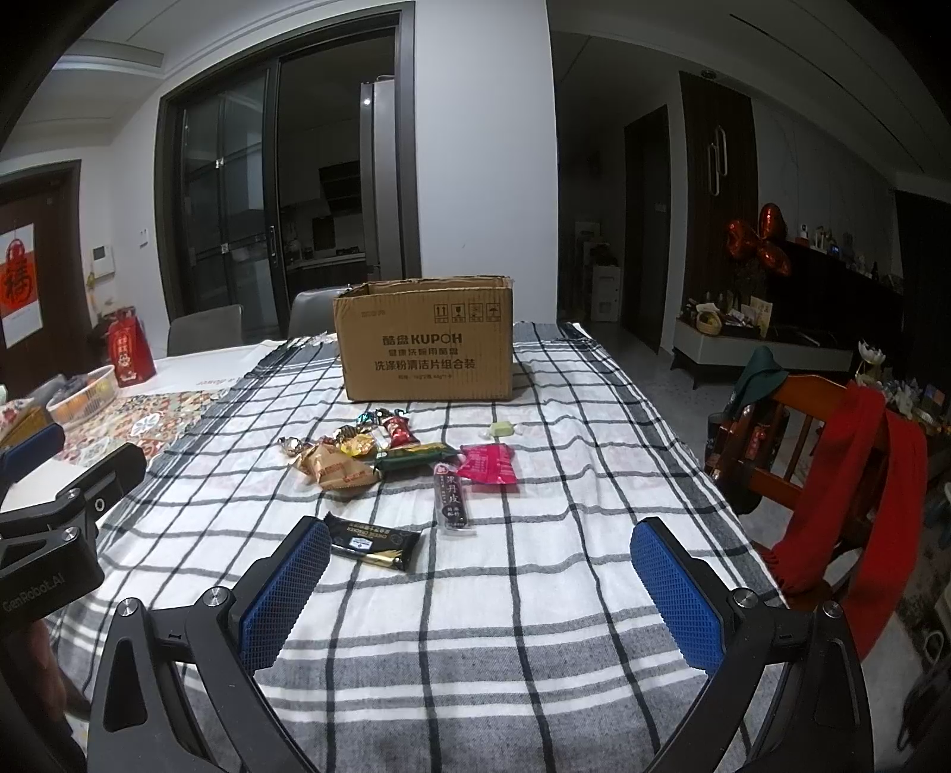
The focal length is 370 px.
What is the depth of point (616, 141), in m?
2.745
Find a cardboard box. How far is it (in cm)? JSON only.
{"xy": [414, 339], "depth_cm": 45.3}
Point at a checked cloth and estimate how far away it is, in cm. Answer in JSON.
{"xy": [520, 648], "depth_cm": 19.5}
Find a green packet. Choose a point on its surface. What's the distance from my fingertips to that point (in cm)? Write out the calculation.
Where the fingertips would meet: pixel (484, 510), depth ≈ 12.9 cm
Green packet: pixel (401, 457), depth ≈ 34.5 cm
Ahead = object depth - fingertip depth = 34.5 - 12.9 = 21.6 cm
Right of the fingertips ≈ -7.8 cm
Down from the fingertips ≈ 1.0 cm
Straight-line distance = sqrt(ahead^2 + right^2 + down^2) = sqrt(21.6^2 + (-7.8)^2 + 1.0^2) = 23.0 cm
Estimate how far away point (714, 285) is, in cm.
214.5
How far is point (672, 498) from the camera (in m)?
0.307
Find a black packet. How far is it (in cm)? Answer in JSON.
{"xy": [381, 546], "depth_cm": 26.5}
